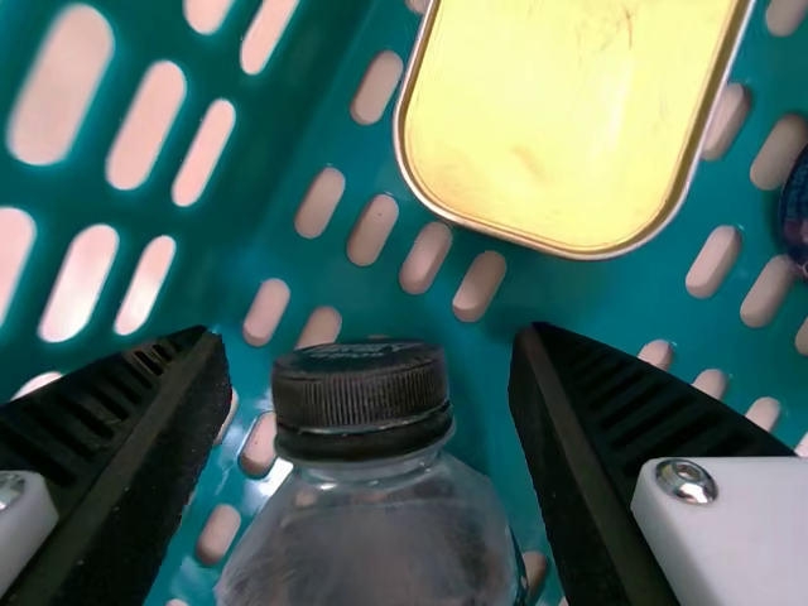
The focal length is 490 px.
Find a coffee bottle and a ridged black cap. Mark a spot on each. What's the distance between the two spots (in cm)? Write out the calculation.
Coffee bottle: pixel (373, 544), depth: about 9.3 cm
Ridged black cap: pixel (360, 393), depth: about 9.4 cm
Offset across the image: about 2.9 cm
Depth offset = 9.4 - 9.3 = 0.1 cm
Distance = sqrt(offset across the image^2 + depth offset^2) = sqrt(2.9^2 + 0.1^2) = 2.9 cm
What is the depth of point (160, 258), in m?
0.114
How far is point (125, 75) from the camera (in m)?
0.083
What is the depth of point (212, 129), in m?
0.109
